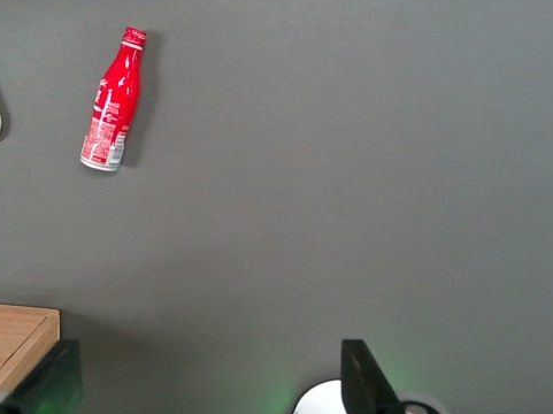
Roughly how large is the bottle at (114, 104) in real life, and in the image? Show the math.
True span ≈ 18.8 cm
Endpoints: (98, 168), (135, 28)
Apparent span = √((135 − 98)² + (168 − 28)²) = 145 px
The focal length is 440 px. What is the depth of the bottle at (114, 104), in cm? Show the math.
Depth = focal length × true span / apparent span = 440 × 18.8 / 145 = 57.0 cm
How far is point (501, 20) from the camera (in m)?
0.570
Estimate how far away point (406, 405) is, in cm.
9.8
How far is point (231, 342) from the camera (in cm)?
69.0
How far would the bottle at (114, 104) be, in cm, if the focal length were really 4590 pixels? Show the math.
Depth = focal length × true span / apparent span = 4590 × 18.8 / 145 = 595.1 cm
